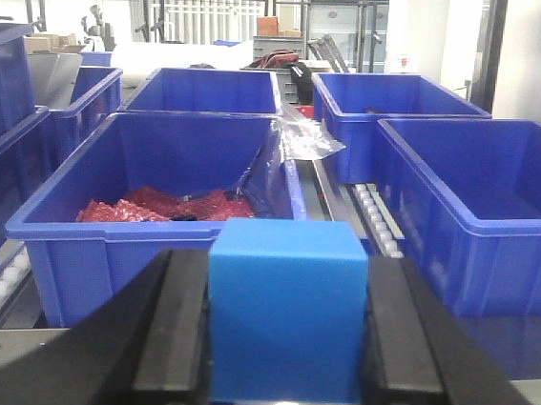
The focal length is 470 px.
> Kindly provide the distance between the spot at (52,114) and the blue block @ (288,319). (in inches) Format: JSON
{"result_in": 38.3}
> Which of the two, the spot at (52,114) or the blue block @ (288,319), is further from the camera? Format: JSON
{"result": "spot at (52,114)"}
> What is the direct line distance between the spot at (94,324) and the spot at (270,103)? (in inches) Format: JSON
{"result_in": 50.8}
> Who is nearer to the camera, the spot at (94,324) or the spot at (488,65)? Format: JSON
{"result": "spot at (94,324)"}
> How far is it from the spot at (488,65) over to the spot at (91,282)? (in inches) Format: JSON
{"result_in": 45.1}
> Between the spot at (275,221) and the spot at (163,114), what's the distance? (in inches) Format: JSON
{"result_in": 35.0}
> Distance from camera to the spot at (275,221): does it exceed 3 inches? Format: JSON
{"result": true}
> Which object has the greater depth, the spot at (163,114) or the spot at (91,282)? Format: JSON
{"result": "spot at (163,114)"}
